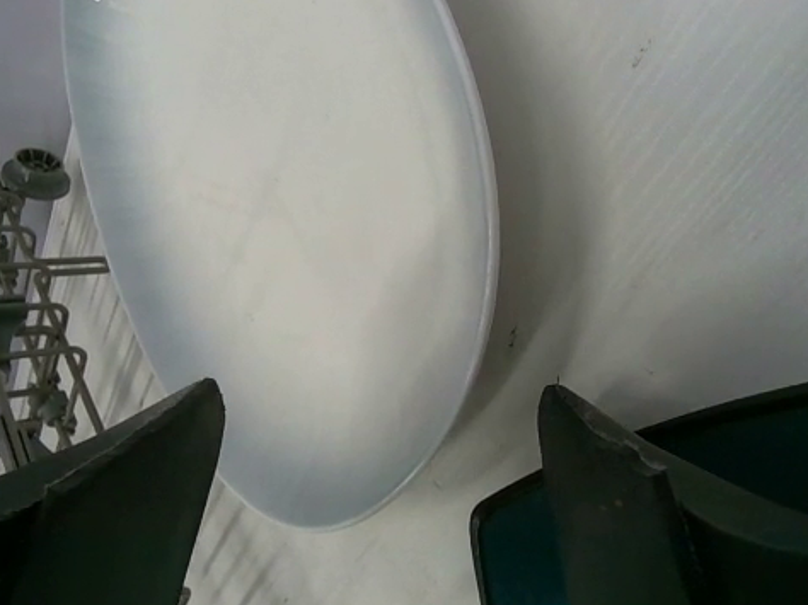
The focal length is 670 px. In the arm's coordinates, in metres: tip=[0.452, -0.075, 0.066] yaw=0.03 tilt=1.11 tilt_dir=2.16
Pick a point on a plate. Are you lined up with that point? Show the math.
Plate: at (280, 128)
Where the gripper would land, going straight down: (516, 385)
Gap right in the image ~ -0.110 m
Gap up in the image ~ 0.090 m
Image right, in the arm's axes = (cos(yaw), sin(yaw)) = (cos(0.03), sin(0.03)) = (1.000, 0.030)
Image up, in the arm's axes = (-sin(yaw), cos(yaw)) = (-0.030, 1.000)
Move = gap right * image right + gap up * image up = -0.110 * (1.000, 0.030) + 0.090 * (-0.030, 1.000) = (-0.113, 0.087) m
Target = tip + move = (0.452, -0.075) + (-0.113, 0.087) = (0.339, 0.012) m
Distance to move = sqrt((-0.113)**2 + 0.087**2) = 0.143 m
Lined up (within 0.02 m)? 0.143 >= 0.02, so no
